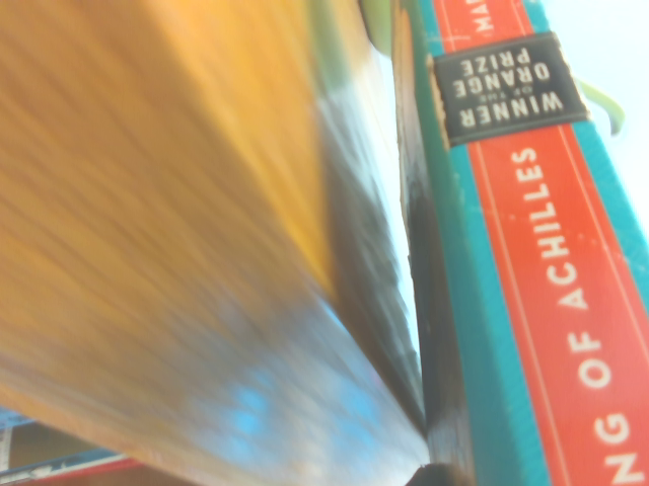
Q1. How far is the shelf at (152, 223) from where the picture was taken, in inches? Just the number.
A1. 2.8

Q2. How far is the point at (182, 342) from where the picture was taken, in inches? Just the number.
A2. 3.9

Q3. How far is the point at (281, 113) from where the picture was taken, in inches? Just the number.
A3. 3.2

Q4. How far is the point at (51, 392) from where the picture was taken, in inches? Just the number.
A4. 4.6

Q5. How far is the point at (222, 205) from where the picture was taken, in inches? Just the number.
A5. 2.7

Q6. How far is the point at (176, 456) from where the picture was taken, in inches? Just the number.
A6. 6.5

